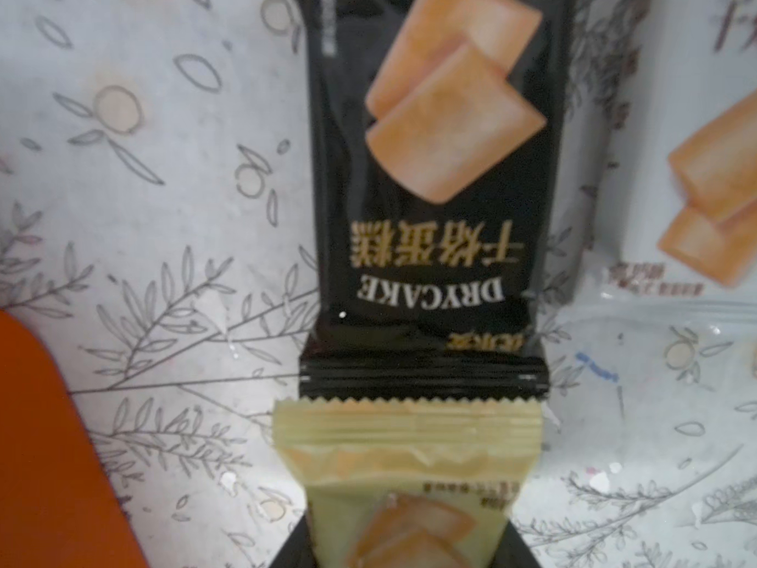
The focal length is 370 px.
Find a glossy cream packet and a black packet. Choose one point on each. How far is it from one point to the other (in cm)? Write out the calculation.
Glossy cream packet: pixel (410, 472), depth: about 6.9 cm
Black packet: pixel (428, 268), depth: about 6.8 cm
Offset across the image: about 3.5 cm
Depth offset = 6.9 - 6.8 = 0.1 cm
Straight-line distance = sqrt(offset across the image^2 + depth offset^2) = sqrt(3.5^2 + 0.1^2) = 3.5 cm
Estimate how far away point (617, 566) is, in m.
0.117
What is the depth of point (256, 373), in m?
0.091
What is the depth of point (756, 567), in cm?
12.1
